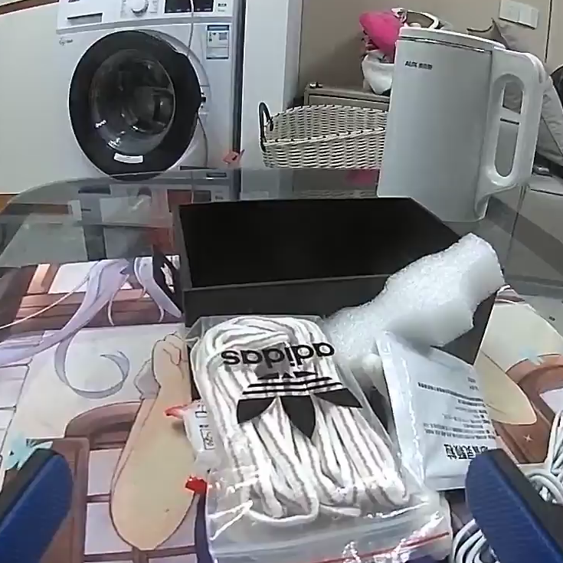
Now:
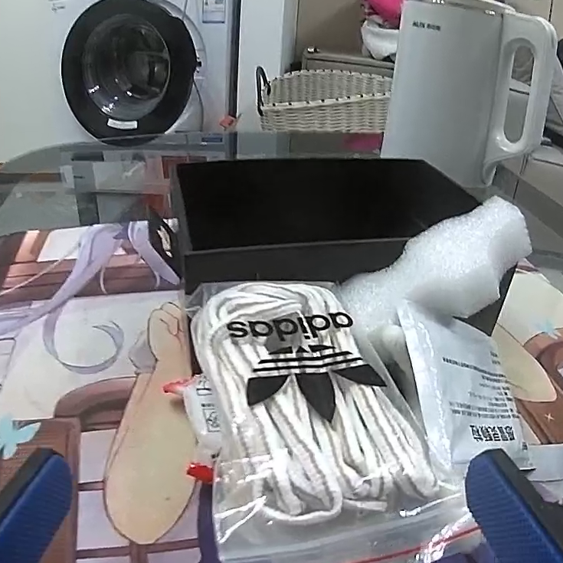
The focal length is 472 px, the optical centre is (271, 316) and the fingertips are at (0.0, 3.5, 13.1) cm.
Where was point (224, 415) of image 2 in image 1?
[218, 433]
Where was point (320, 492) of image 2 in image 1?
[300, 498]
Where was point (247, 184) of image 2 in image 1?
[243, 224]
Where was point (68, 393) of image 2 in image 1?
[78, 415]
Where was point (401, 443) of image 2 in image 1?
[375, 459]
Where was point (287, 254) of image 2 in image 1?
[277, 290]
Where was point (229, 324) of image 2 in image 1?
[223, 353]
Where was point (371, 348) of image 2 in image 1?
[350, 374]
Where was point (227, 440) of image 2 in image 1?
[219, 454]
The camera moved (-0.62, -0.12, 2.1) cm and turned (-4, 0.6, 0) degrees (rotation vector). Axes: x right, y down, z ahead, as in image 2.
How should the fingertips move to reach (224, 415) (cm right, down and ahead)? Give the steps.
Same point in image 1: (218, 433)
Lens distortion: small
With the camera's turn undone = (218, 433) rotated by (4, -0.6, 0) degrees = (214, 399)
Shift in y = 399 − 415 = -16 px
Pixels from centre = 399 − 316 = 83 px
Depth = (focal length × move down − pixels from centre × move ahead) / shift = (472 × (-0.12) − 83 × 2.1) / (-16) = (-56.64 − 174.3) / (-16) = -230.94 / (-16) = 14.4 cm
Right of the camera = (x − centre x) × depth / focal length = (224 − 271) × 14.4 / 472 = -1.4 cm
Down from the camera = (y − centre y) × depth / focal length = (415 − 316) × 14.4 / 472 = 3.0 cm
Offset = (right, down, depth) − fingertips = (-1.4, 3.0, 14.4) − (0.0, 3.5, 13.1) = (-1.4, -0.5, 1.3) cm
Between the fingers? maybe
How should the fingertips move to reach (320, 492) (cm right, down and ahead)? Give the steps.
Same point in image 1: (300, 498)
Lens distortion: small
With the camera's turn undone = (300, 498) rotated by (4, -0.6, 0) degrees = (294, 461)
Shift in y = 461 − 492 = -31 px
Pixels from centre = 461 − 316 = 145 px
Depth = (focal length × move down − pixels from centre × move ahead) / shift = (472 × (-0.12) − 145 × 2.1) / (-31) = (-56.64 − 304.5) / (-31) = -361.14 / (-31) = 11.6 cm
Right of the camera ≈ 1.3 cm
Down from the camera ≈ 4.6 cm
Offset = (right, down, depth) − fingertips = (1.3, 4.6, 11.6) − (0.0, 3.5, 13.1) = (1.3, 1.1, -1.5) cm
Between the fingers? yes
